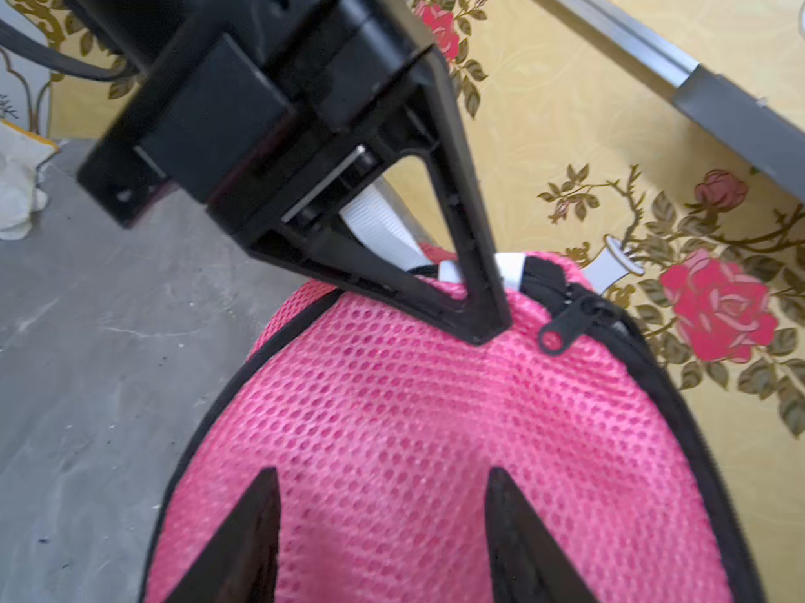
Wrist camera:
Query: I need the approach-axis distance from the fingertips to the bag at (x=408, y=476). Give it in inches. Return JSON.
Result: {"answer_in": 0.6}
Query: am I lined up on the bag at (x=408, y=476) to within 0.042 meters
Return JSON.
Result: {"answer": true}
